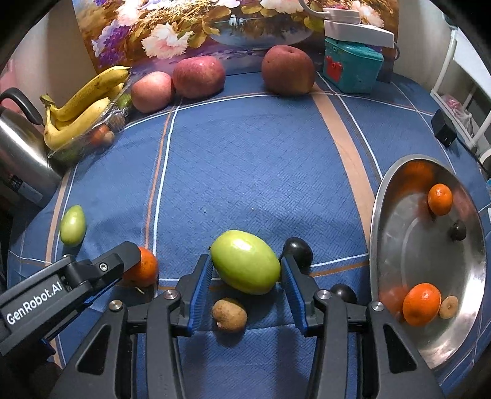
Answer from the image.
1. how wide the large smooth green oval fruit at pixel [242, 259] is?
Roughly 5 centimeters.
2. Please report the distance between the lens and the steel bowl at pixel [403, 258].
Somewhere near 13 centimeters.
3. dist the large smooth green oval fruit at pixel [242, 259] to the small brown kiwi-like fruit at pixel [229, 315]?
Estimated: 4 centimeters.
